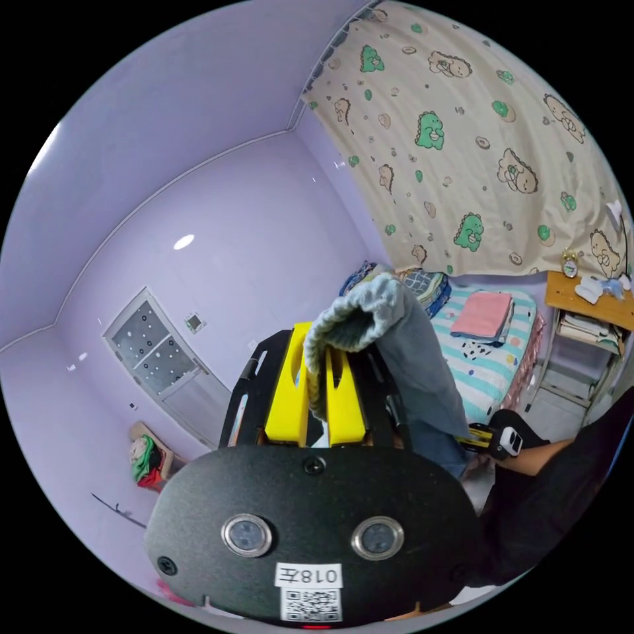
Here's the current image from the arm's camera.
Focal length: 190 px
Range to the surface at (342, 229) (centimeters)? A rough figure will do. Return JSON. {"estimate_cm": 225}
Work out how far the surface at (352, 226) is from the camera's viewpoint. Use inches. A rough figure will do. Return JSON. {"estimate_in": 90}
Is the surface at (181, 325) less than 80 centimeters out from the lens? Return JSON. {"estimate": false}
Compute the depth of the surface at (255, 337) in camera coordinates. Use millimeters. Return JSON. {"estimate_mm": 2122}
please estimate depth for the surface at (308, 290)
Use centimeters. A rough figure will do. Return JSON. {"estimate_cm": 225}
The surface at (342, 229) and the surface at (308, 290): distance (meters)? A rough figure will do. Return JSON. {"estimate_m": 0.94}
